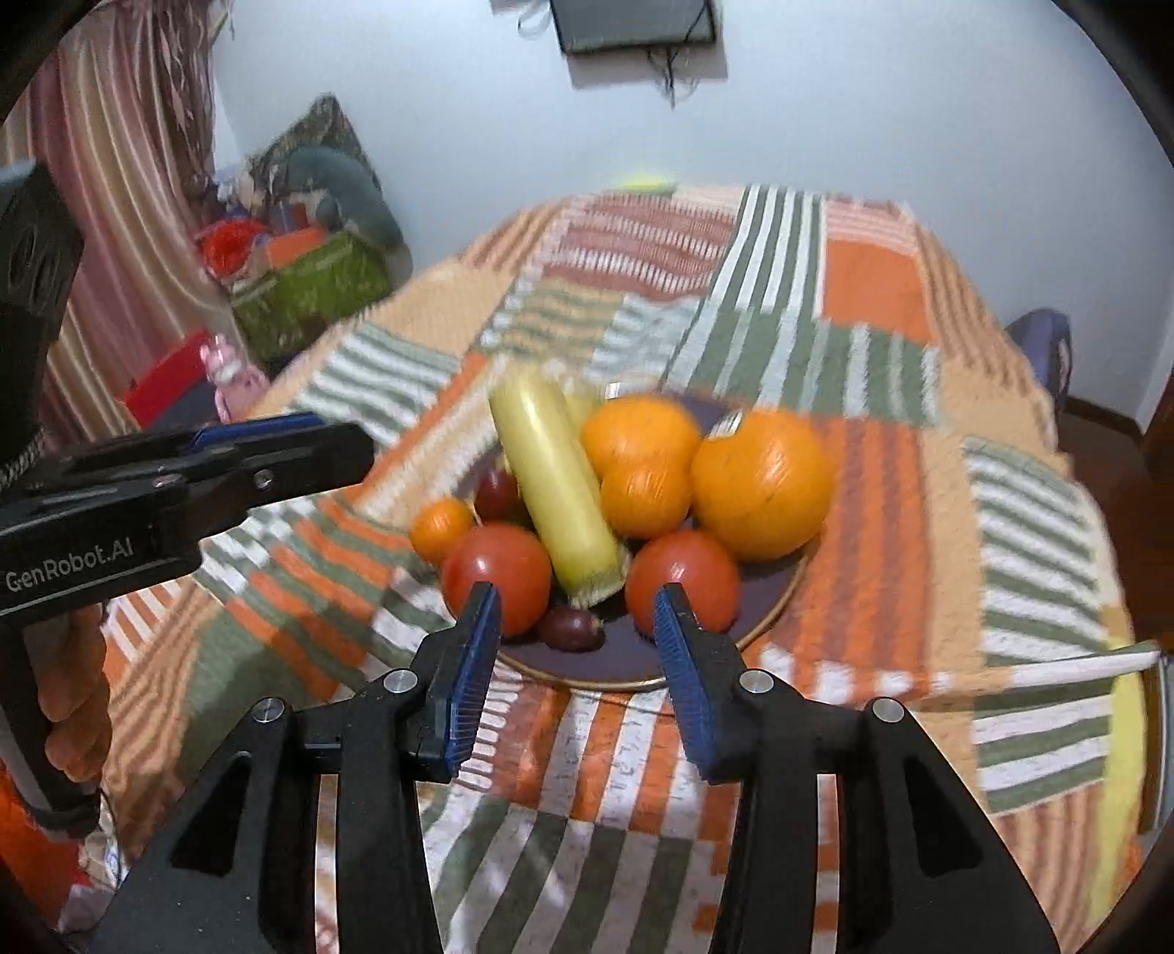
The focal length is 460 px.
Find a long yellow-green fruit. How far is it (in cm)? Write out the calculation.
Location: (536, 432)
Edges: (523, 500), (591, 472)
Span in pixels = sqrt((591 - 523)^2 + (500 - 472)^2) = 74 px
Real span: about 3.4 cm
Distance from the camera = focal length * real span / span in pixels = 460 * 3.4 / 74 = 21.1 cm
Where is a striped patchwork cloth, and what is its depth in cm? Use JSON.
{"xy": [633, 856], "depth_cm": 11.9}
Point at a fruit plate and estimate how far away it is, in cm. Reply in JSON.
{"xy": [625, 664], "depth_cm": 17.6}
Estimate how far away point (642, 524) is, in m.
0.182
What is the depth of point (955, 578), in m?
0.162
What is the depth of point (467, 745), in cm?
7.3
